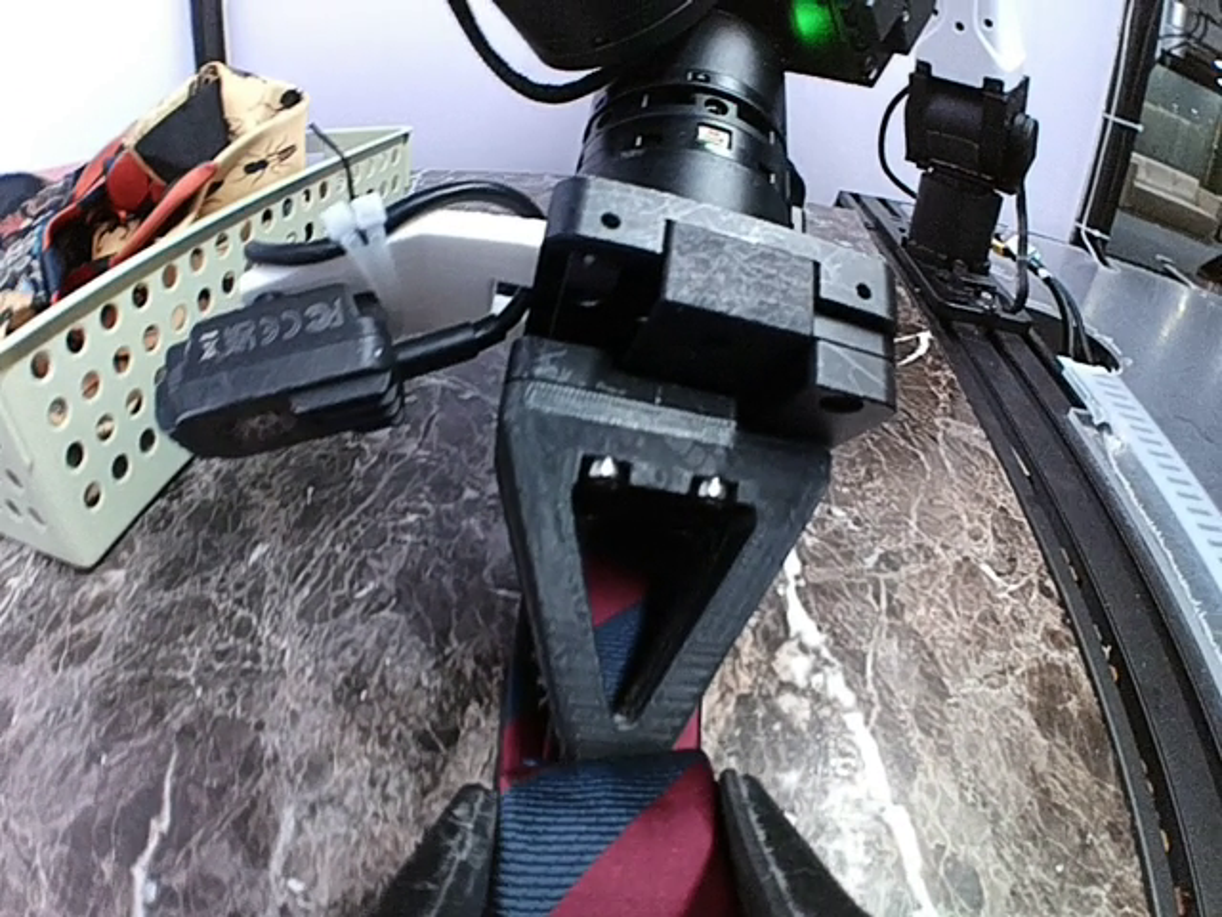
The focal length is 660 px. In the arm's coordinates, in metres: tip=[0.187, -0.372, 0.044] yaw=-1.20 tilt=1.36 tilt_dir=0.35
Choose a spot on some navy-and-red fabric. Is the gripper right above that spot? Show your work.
Navy-and-red fabric: at (600, 839)
Spot straight below the gripper: (610, 808)
Gap right in the image ≈ -0.002 m
Gap up in the image ≈ -0.009 m
Image right, in the arm's axes = (cos(yaw), sin(yaw)) = (cos(-1.20), sin(-1.20)) = (0.362, -0.932)
Image up, in the arm's axes = (-sin(yaw), cos(yaw)) = (0.932, 0.362)
Move = gap right × image right + gap up × image up = -0.002 × (0.362, -0.932) + (-0.009) × (0.932, 0.362) = (-0.009, -0.001) m
Goal = tip + move = (0.187, -0.372) + (-0.009, -0.001) = (0.178, -0.373) m
Distance to move = √((-0.009)² + (-0.001)²) = 0.009 m
Lined up (within 0.02 m)? 0.009 < 0.02, so yes
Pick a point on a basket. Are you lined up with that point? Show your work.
Basket: at (86, 459)
Spot straight below the gripper: (610, 808)
Gap right in the image ≈ -0.157 m
Gap up in the image ≈ 0.086 m
Image right, in the arm's axes = (cos(yaw), sin(yaw)) = (cos(-1.20), sin(-1.20)) = (0.362, -0.932)
Image up, in the arm's axes = (-sin(yaw), cos(yaw)) = (0.932, 0.362)
Move = gap right × image right + gap up × image up = -0.157 × (0.362, -0.932) + 0.086 × (0.932, 0.362) = (0.023, 0.177) m
Goal = tip + move = (0.187, -0.372) + (0.023, 0.177) = (0.210, -0.195) m
Distance to move = √(0.023² + 0.177²) = 0.178 m
Lined up (within 0.02 m)? 0.178 ≥ 0.02, so no
